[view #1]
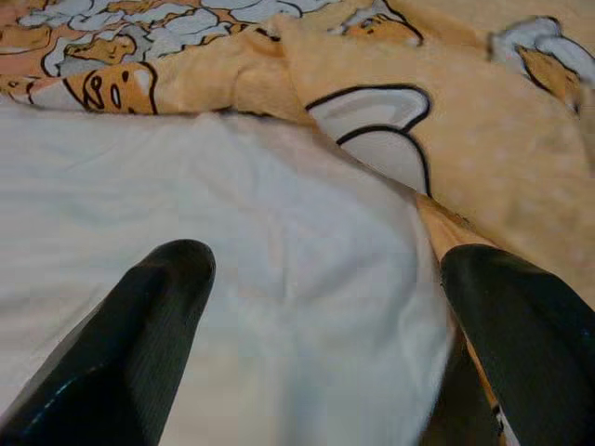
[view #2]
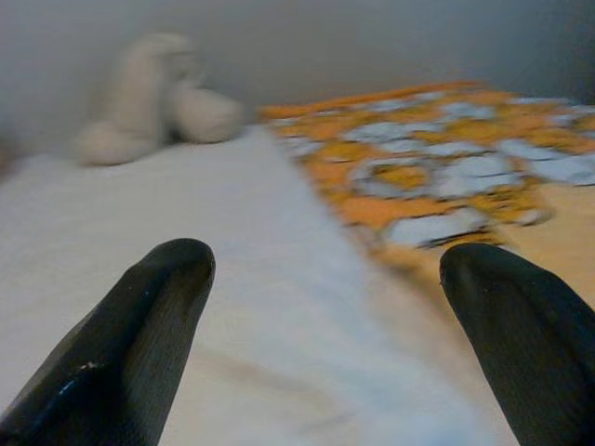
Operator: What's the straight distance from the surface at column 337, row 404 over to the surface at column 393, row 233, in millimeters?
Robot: 272
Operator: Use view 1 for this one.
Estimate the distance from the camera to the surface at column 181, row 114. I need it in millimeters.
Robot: 450
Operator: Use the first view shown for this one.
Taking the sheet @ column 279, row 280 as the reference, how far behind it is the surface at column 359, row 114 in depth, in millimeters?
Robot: 73
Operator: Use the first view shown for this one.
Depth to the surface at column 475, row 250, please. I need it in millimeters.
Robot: 97
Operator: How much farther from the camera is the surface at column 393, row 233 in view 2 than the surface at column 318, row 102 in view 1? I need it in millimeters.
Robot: 151
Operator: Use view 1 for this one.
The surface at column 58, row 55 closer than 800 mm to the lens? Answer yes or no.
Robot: Yes.
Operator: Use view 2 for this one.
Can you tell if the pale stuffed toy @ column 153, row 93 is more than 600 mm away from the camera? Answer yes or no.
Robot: Yes.
